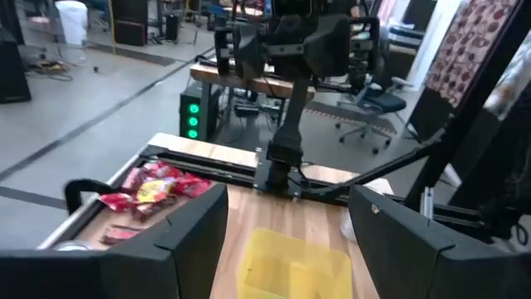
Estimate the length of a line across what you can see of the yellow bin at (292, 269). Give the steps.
Real span ≈ 19.7 cm
Opposite edges: (241, 264), (351, 264)
Span in pixels = 351 − 241 = 110 px
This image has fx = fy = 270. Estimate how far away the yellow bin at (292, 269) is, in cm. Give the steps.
Depth = focal length × real span ÷ span in pixels = 270 × 19.7 ÷ 110 = 48.4 cm
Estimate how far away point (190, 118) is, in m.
2.307
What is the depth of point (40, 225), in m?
1.495
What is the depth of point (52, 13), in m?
4.064
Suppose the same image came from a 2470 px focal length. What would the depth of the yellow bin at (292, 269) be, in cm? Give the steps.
Depth = focal length × real span ÷ span in pixels = 2470 × 19.7 ÷ 110 = 442.4 cm
